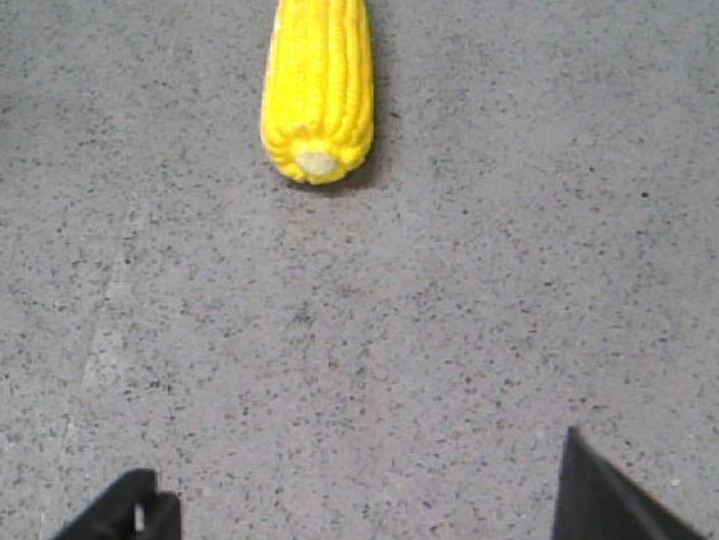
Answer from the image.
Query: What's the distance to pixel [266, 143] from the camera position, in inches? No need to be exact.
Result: 14
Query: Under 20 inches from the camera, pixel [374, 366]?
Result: Yes.
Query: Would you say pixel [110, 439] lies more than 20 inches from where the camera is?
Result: No.
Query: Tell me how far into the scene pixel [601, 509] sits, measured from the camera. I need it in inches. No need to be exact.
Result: 4
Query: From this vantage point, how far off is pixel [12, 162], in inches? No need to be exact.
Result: 16
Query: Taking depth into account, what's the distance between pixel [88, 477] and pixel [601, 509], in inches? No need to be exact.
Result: 9
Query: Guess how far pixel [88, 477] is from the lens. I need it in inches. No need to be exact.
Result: 11
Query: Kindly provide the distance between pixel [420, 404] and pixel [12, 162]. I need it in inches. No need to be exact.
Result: 9
